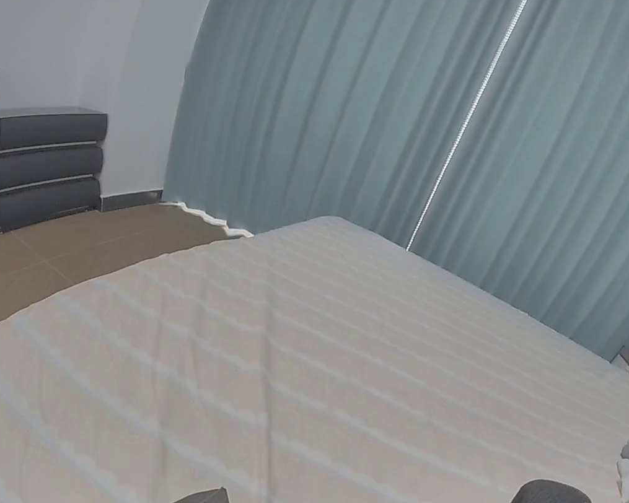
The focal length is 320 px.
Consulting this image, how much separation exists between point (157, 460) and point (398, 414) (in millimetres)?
319

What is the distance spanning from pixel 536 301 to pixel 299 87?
162.5 centimetres

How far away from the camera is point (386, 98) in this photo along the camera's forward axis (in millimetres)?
1496

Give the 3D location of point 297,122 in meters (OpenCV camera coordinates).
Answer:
(-0.099, -0.675, 1.713)

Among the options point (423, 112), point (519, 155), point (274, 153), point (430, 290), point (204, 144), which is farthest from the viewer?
point (204, 144)

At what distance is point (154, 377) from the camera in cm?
35.9

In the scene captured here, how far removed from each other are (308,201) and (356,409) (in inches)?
57.35

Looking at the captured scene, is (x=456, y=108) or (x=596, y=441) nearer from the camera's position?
(x=596, y=441)

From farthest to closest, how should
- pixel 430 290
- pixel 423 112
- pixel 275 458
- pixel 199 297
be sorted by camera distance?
1. pixel 423 112
2. pixel 430 290
3. pixel 199 297
4. pixel 275 458

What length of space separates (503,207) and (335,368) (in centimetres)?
127.2

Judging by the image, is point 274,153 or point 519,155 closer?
point 519,155

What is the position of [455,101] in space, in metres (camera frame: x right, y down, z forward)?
(0.602, -0.713, 1.362)

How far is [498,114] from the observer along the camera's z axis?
1288mm

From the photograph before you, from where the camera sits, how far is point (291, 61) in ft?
5.450

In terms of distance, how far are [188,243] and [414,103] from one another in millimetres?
1312

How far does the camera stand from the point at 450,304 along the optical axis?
2.906 ft

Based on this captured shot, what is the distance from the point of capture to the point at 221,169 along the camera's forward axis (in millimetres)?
1974

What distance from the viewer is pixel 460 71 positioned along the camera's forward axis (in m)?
1.327

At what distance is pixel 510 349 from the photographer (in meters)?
0.731

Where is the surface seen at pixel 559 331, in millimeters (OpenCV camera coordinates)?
(1229, 343, 1287)

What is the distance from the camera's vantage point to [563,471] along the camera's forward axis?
34.7cm

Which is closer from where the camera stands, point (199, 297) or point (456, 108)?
point (199, 297)

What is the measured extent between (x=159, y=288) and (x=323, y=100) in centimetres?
139.9
